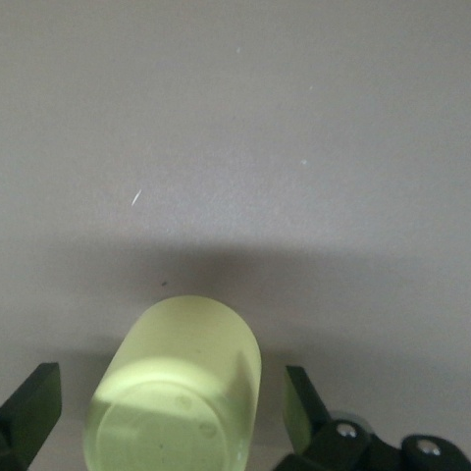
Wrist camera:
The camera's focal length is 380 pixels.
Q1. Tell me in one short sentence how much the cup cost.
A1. I can't tell the cup's price from the photo.

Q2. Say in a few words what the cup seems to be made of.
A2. Smooth, hard plastic

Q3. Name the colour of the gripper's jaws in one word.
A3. Black

